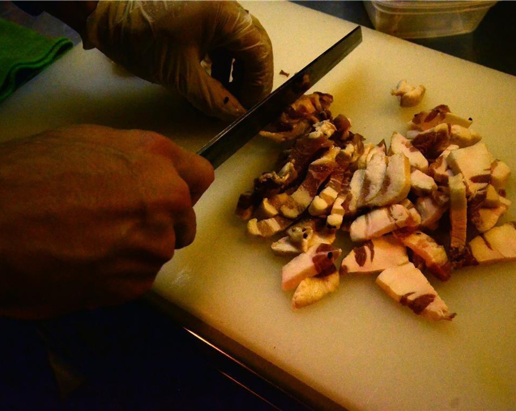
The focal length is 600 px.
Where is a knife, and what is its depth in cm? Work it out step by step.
Location: (277, 102)
Opposite edges: (208, 159), (361, 32)
Span in pixels = sqrt((361 - 208)^2 + (159 - 32)^2) = 199 px
Actual span ≈ 16.9 cm
Depth = focal length * actual span / span in pixels = 600 * 16.9 / 199 = 51.0 cm
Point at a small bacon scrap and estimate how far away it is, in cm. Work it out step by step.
Location: (413, 291)
Opposite edges: (383, 271), (452, 318)
Span in pixels = sqrt((452 - 383)^2 + (318 - 271)^2) = 83 px
Actual span ≈ 6.0 cm
Depth = focal length * actual span / span in pixels = 600 * 6.0 / 83 = 43.4 cm
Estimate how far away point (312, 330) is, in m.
0.44
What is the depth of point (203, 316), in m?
0.45
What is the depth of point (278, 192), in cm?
48.6
